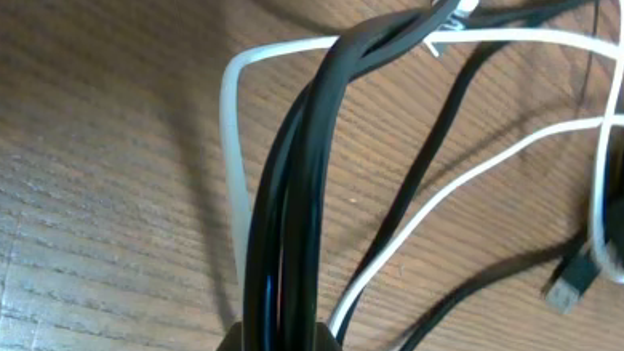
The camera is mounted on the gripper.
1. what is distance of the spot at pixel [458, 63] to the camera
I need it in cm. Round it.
20 cm
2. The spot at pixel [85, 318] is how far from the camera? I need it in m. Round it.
0.14 m
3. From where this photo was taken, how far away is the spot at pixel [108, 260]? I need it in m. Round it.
0.14 m
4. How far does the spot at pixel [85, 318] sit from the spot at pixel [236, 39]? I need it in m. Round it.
0.09 m
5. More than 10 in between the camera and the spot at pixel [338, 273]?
no
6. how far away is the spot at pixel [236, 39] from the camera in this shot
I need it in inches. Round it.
6 in
